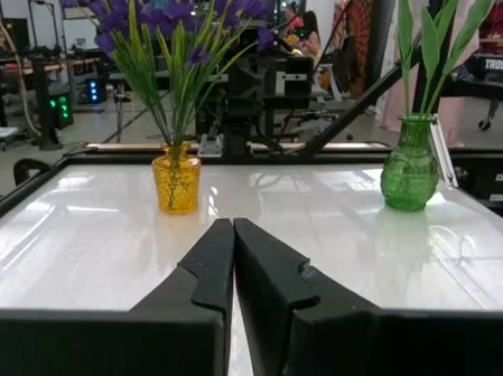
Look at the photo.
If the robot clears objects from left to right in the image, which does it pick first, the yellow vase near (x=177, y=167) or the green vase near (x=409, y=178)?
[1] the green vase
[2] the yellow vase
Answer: [2] the yellow vase
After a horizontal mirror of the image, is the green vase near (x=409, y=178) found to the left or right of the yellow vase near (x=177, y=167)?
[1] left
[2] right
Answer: [1] left
